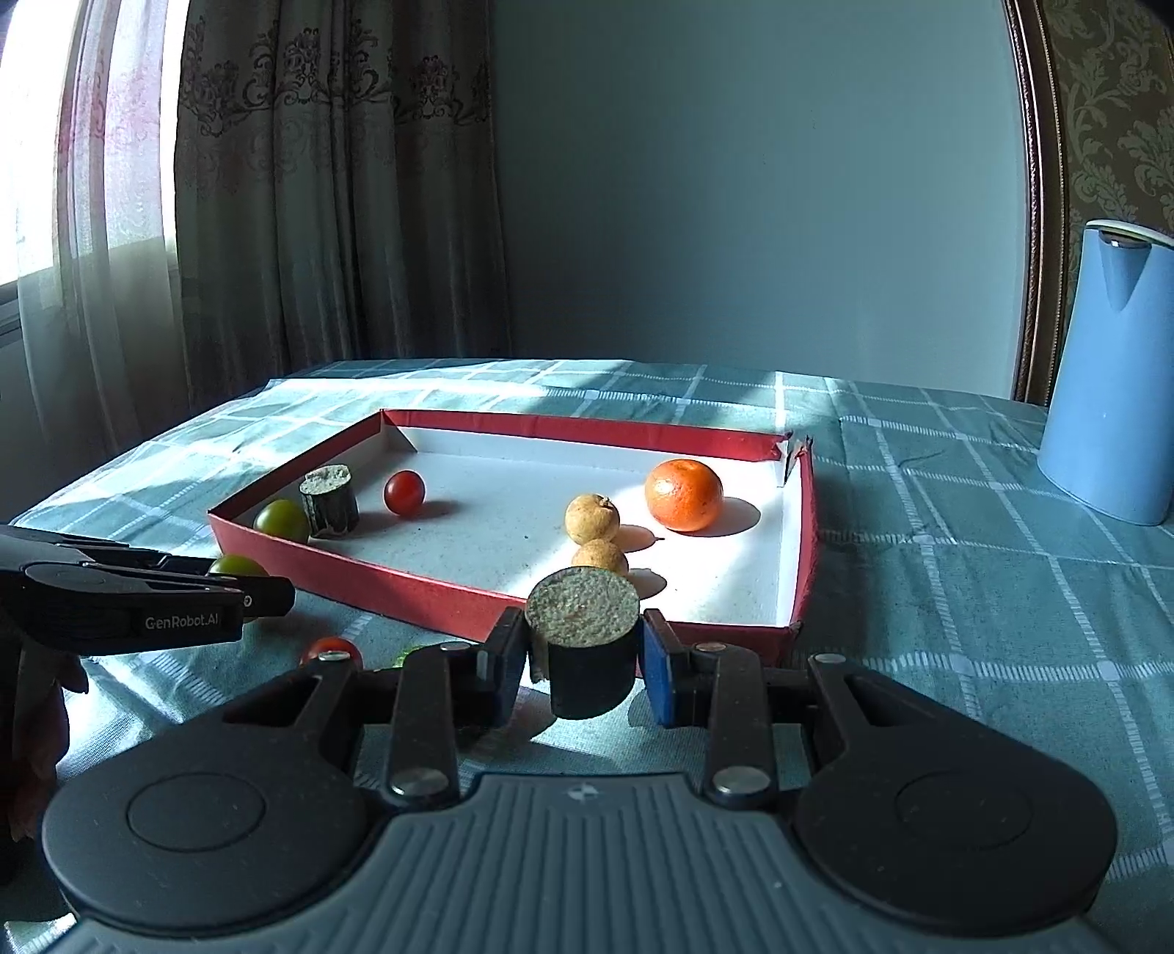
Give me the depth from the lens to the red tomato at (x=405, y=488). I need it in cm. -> 32.2cm
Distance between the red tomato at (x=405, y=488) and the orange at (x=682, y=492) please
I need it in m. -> 0.164m
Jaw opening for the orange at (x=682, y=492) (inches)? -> 1.7in
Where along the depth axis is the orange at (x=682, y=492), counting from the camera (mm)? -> 288mm
